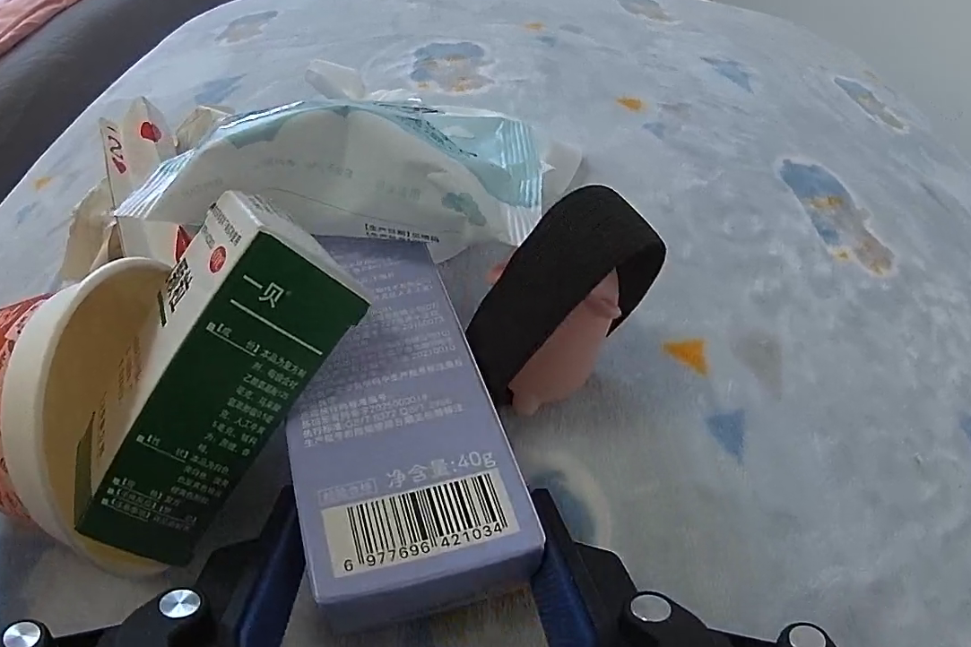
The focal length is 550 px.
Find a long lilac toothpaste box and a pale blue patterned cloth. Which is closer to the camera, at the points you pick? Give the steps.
Long lilac toothpaste box: at (412, 500), depth ≈ 10.1 cm
Pale blue patterned cloth: at (845, 419), depth ≈ 13.9 cm
Compare the depths: 10.1 < 13.9
Closer: long lilac toothpaste box
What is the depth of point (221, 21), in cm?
41.0
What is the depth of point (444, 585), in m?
0.095
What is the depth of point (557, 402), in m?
0.152
